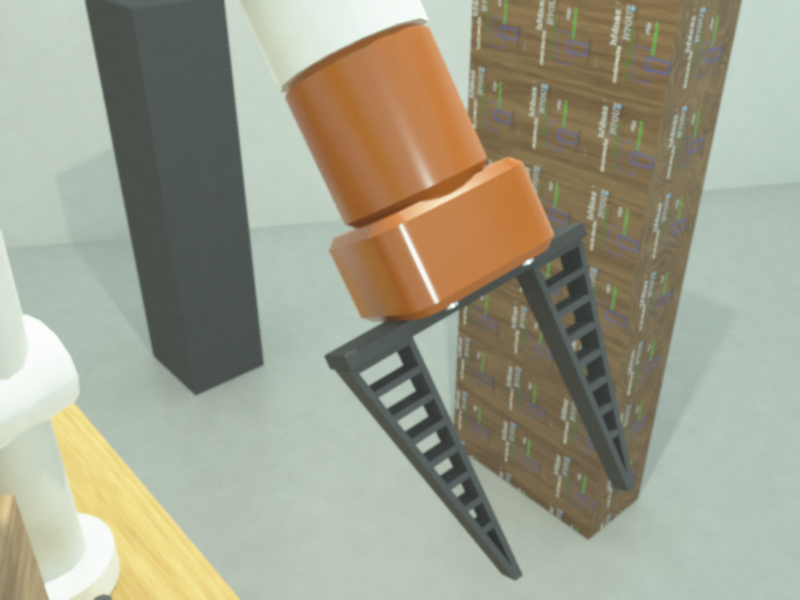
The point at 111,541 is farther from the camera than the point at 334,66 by 0.4 meters.
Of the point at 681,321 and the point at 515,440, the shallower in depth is the point at 515,440.
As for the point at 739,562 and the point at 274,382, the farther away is the point at 274,382.
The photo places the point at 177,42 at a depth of 1.8 meters.
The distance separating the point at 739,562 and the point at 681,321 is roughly 1.0 meters.
